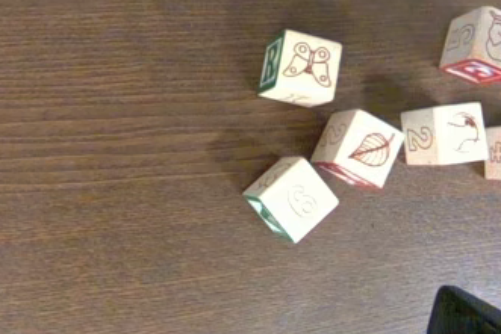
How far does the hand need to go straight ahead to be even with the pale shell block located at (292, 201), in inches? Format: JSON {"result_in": 5.1}
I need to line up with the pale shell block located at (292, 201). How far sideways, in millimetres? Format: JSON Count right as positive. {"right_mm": 49}
